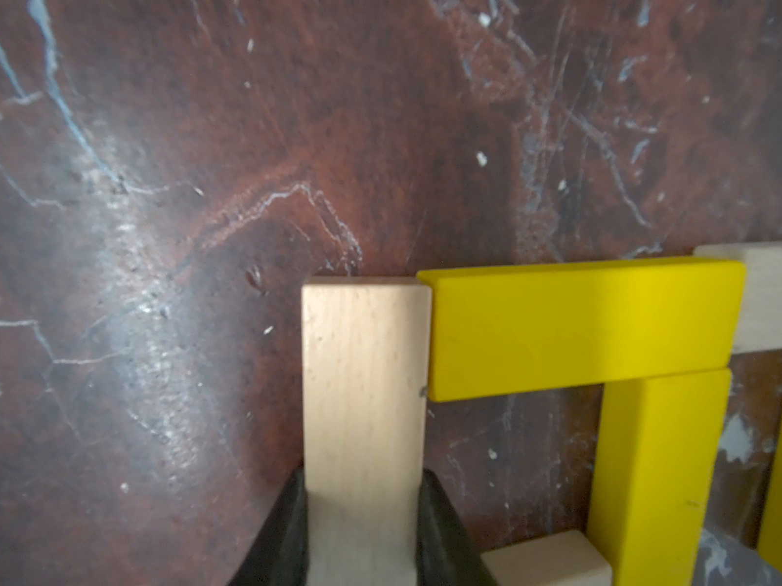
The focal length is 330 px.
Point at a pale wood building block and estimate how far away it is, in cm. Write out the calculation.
Pixel: (365, 318)
Edges: (303, 431), (423, 431)
Size in the image = 423 − 303 = 120 px
Real size ≈ 2.9 cm
Depth = focal length × real size ÷ size in the image = 330 × 2.9 ÷ 120 = 8.0 cm
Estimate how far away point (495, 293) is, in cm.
8.0
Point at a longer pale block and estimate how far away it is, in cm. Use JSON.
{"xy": [557, 560], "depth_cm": 10.8}
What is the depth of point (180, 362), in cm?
8.5
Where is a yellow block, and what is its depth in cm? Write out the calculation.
Pixel: (537, 326)
Edges: (580, 262), (588, 383)
Size in the image = √((588 − 580)² + (383 − 262)²) = 121 px
Real size ≈ 3.1 cm
Depth = focal length × real size ÷ size in the image = 330 × 3.1 ÷ 121 = 8.5 cm
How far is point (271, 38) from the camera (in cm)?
7.5
